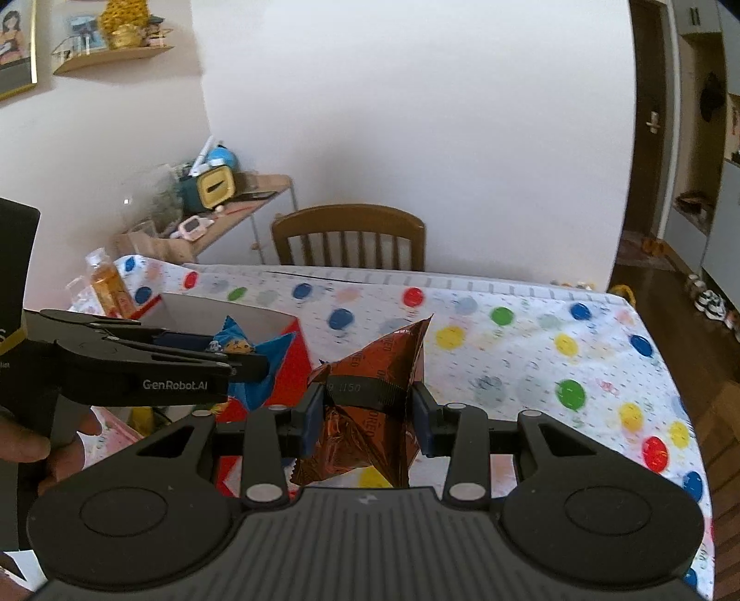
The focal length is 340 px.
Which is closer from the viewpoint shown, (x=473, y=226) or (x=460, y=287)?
(x=460, y=287)

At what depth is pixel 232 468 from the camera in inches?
11.12

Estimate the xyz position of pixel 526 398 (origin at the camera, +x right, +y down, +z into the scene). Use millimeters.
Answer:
(195, 109, 380)

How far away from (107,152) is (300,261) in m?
0.730

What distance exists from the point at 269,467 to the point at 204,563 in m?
0.029

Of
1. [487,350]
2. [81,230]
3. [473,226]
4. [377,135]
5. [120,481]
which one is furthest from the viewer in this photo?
[473,226]

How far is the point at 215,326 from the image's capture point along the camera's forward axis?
46.4cm

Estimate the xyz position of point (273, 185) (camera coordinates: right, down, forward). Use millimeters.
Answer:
(-357, -478, 1244)

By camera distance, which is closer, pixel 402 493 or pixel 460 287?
pixel 402 493

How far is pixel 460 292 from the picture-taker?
0.574 meters

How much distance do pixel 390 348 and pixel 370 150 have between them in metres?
1.123

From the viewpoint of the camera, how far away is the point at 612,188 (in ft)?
3.032

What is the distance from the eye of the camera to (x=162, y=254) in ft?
2.577

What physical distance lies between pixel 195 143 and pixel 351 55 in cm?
67.5

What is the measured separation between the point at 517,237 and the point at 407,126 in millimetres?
546

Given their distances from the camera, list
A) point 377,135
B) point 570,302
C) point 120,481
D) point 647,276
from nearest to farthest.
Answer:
point 120,481
point 570,302
point 377,135
point 647,276

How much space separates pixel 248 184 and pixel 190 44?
67.9 cm

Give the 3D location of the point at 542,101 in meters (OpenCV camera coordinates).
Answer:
(0.556, -0.654, 0.846)

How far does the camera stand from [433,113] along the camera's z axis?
3.203ft

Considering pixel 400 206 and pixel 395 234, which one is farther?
pixel 400 206

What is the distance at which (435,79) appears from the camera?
2.982 ft

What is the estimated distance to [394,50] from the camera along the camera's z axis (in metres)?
0.879

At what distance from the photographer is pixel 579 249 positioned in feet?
3.582
